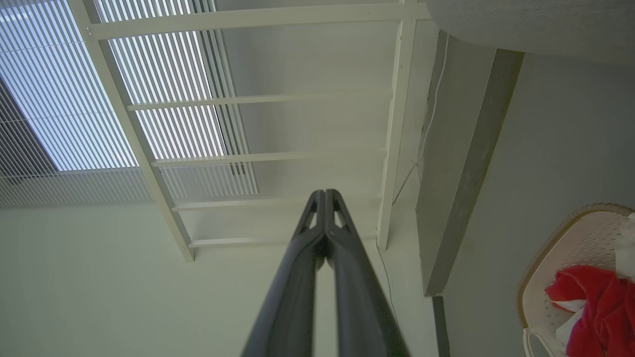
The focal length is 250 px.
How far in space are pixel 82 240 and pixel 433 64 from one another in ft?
5.496

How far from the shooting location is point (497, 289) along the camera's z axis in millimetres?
669

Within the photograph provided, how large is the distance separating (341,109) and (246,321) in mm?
927

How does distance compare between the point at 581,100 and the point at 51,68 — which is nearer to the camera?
the point at 581,100

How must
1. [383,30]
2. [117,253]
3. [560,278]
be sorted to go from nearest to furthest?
[560,278], [383,30], [117,253]

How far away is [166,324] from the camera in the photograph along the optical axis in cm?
97.1

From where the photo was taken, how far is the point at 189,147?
877 mm

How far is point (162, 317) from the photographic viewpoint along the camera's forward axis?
3.215 ft

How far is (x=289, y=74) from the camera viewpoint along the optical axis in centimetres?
87.9

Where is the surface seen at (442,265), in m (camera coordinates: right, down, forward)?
(0.468, 0.337, 0.909)

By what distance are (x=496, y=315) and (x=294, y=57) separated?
1.020m

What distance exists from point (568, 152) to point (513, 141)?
0.478 ft

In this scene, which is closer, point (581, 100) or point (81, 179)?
point (581, 100)

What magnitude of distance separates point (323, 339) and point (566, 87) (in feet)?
3.471

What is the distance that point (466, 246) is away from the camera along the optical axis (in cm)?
81.9

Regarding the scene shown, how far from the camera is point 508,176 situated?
61.5 cm

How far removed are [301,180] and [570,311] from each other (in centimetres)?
90.3

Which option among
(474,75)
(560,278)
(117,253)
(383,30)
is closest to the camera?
(560,278)

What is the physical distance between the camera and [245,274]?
3.351 feet

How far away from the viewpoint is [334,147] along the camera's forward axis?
1023 mm

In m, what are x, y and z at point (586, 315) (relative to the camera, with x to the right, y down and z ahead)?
(0.407, 0.211, 0.342)

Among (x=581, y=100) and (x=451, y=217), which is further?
(x=451, y=217)

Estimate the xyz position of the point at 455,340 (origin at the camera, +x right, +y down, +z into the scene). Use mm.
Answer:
(526, 632, 909)
